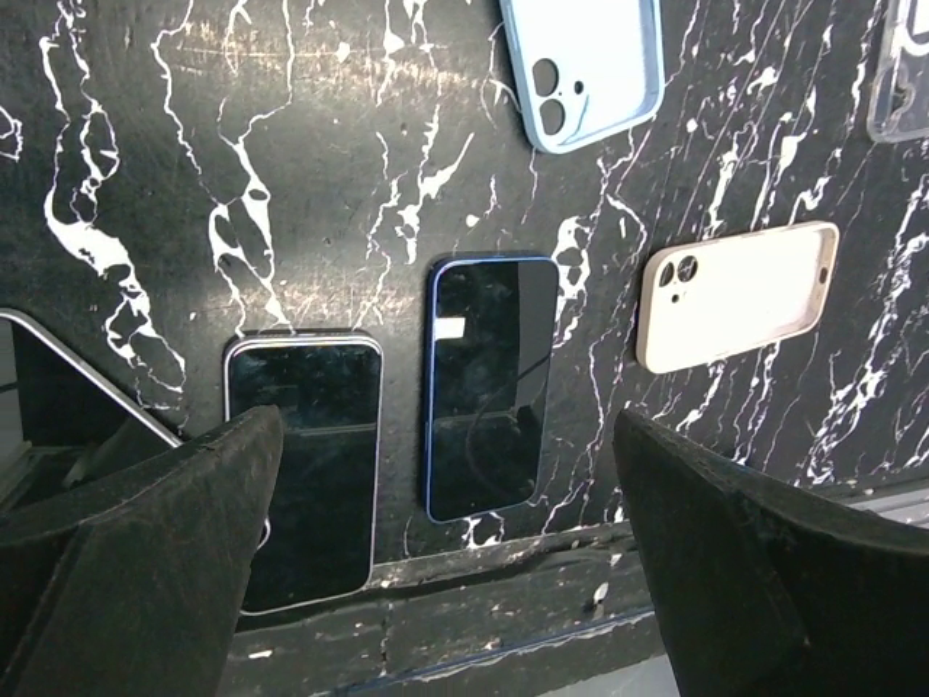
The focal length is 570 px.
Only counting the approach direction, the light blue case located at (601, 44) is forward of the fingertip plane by 7.7 inches.
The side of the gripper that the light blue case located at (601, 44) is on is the right.
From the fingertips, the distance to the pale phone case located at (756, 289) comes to 11.7 inches.
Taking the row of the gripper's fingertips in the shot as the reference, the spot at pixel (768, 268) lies above it.
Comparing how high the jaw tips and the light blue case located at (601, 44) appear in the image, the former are lower.
